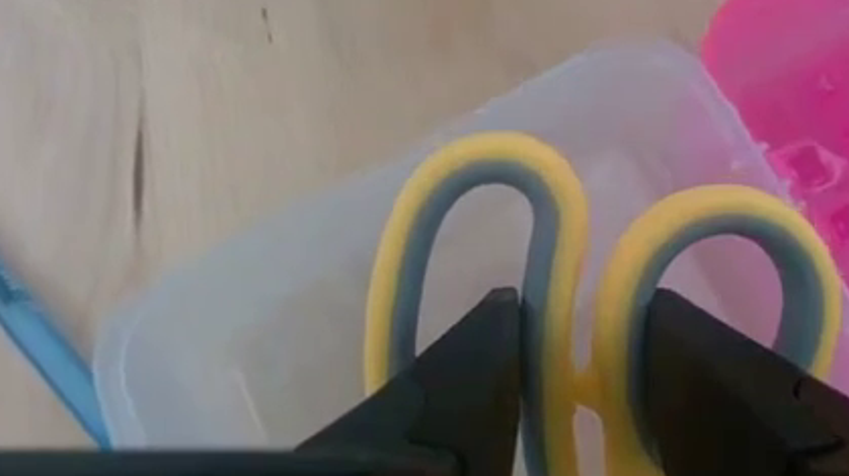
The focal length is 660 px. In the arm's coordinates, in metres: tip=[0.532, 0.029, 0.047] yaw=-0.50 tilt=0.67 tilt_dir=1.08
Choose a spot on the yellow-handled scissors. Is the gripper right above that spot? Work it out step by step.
Yellow-handled scissors: at (572, 240)
Going straight down, the gripper lands at: (583, 328)
Offset right in the image ≈ -0.002 m
Offset up in the image ≈ 0.012 m
Image right, in the arm's axes = (cos(yaw), sin(yaw)) = (cos(-0.50), sin(-0.50)) = (0.878, -0.479)
Image up, in the arm's axes = (-sin(yaw), cos(yaw)) = (0.479, 0.878)
Move = offset right × image right + offset up × image up = -0.002 × (0.878, -0.479) + 0.012 × (0.479, 0.878) = (0.004, 0.011) m
Target = tip + move = (0.532, 0.029) + (0.004, 0.011) = (0.536, 0.040) m
Distance to move = √(0.004² + 0.011²) = 0.012 m
Lined up (within 0.02 m)? 0.012 < 0.02, so yes
